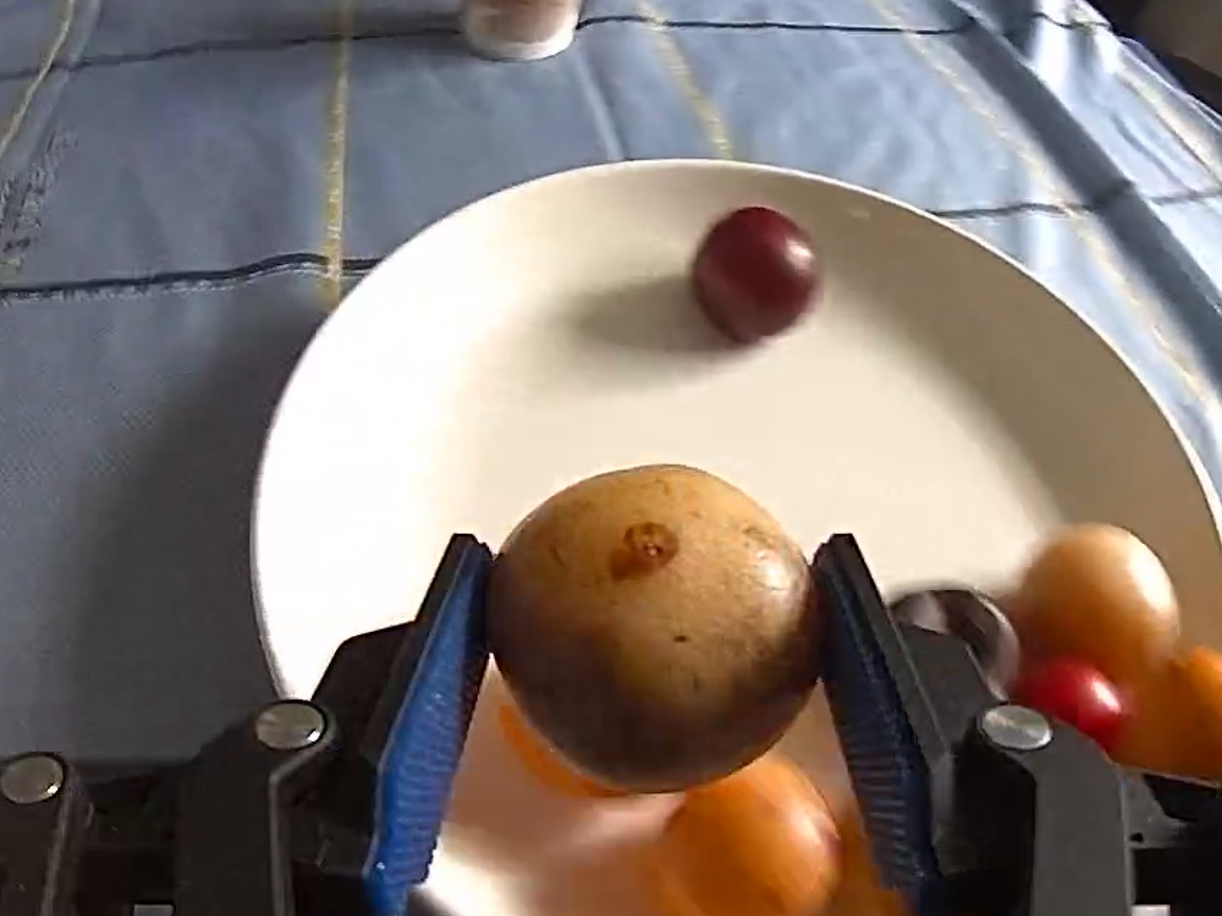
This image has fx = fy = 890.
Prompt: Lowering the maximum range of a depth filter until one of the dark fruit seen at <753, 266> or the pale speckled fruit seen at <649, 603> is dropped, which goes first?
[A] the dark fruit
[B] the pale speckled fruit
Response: [A] the dark fruit

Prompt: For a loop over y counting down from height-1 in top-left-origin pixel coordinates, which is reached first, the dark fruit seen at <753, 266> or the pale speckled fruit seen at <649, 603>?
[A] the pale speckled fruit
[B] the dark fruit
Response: [A] the pale speckled fruit

